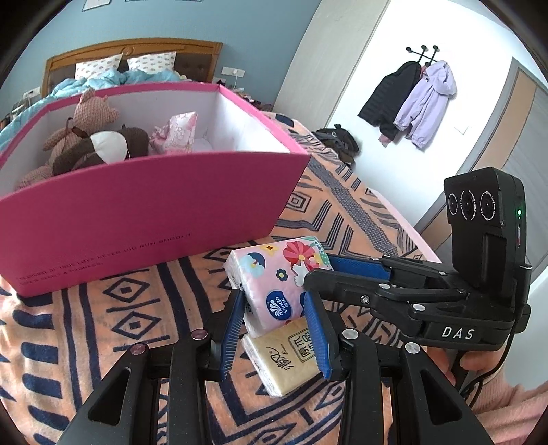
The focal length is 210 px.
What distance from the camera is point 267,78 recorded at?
6.011ft

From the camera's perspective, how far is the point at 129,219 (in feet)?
0.377

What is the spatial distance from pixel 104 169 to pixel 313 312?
13.1 centimetres

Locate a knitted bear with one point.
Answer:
(86, 116)

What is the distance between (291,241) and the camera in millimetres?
144

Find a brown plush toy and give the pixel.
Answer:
(99, 147)

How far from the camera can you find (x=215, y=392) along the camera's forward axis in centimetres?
11.9

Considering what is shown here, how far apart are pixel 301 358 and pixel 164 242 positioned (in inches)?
5.45

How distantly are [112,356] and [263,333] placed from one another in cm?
11.9

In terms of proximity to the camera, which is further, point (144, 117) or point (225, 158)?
point (144, 117)

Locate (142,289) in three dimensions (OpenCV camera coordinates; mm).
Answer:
(-112, 40, 148)

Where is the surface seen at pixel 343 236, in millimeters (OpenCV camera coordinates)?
(97, -8, 294)

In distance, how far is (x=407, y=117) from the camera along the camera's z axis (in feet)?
3.254

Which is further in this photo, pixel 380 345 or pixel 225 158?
pixel 225 158

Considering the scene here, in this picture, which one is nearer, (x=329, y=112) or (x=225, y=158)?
(x=225, y=158)

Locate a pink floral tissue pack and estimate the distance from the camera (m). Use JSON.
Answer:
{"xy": [274, 281], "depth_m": 0.123}

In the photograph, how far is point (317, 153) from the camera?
1.549 feet

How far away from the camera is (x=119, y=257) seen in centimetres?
13.3

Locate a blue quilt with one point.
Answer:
(103, 79)

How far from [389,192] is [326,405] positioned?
157.5 centimetres

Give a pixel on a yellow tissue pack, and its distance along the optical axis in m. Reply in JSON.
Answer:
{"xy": [286, 359], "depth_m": 0.134}

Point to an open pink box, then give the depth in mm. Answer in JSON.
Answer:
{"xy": [144, 212], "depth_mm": 119}

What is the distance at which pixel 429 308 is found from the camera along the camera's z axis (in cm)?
7.8
